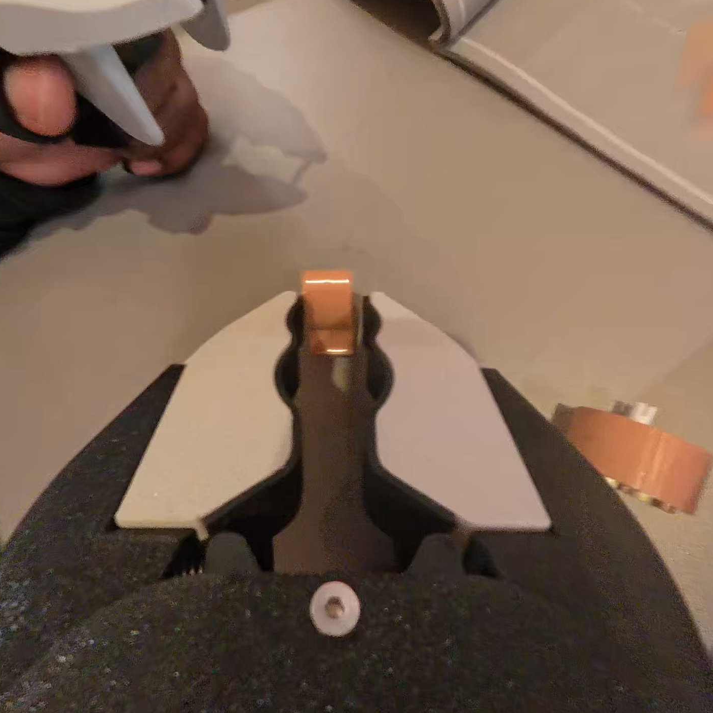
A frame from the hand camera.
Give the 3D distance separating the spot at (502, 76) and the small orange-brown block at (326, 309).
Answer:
Just about 4.7 inches.
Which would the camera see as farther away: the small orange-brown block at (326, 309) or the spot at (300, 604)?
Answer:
The small orange-brown block at (326, 309).
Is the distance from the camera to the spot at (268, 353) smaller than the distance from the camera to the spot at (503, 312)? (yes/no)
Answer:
yes
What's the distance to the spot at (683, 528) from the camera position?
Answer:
Approximately 5.1 inches.
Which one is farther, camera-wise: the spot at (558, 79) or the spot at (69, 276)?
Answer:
The spot at (69, 276), by depth.
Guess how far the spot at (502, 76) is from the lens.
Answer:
6.2 inches from the camera.
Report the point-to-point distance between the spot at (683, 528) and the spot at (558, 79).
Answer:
Best guess: 6.3 inches.
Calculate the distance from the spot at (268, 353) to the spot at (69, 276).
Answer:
Estimated: 7.9 inches.
